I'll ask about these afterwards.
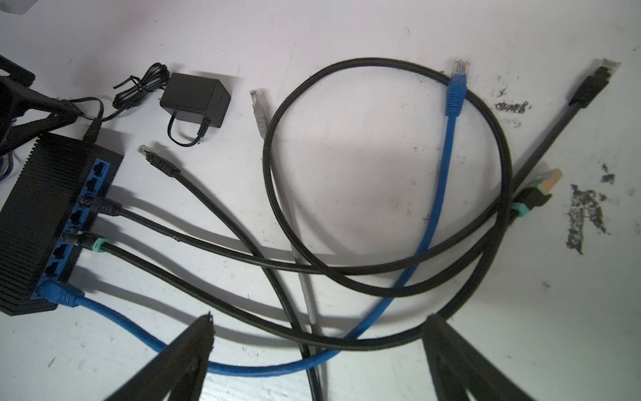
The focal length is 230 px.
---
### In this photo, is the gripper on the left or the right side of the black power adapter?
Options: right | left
right

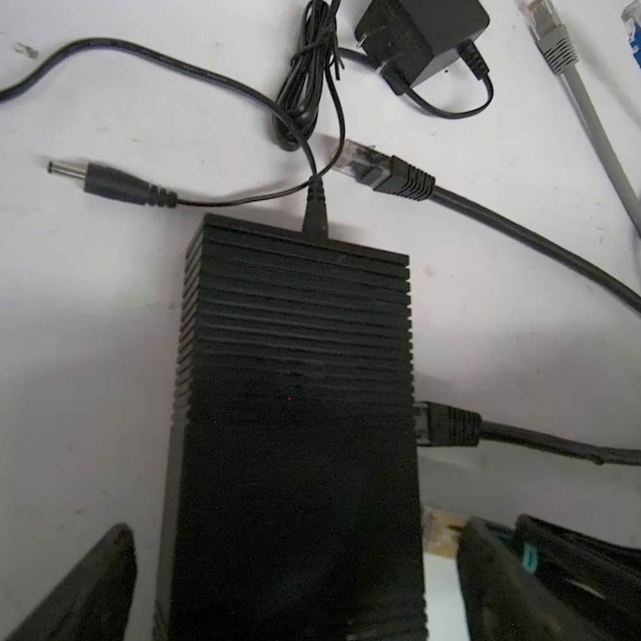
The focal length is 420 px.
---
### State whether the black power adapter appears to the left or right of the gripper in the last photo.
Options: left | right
right

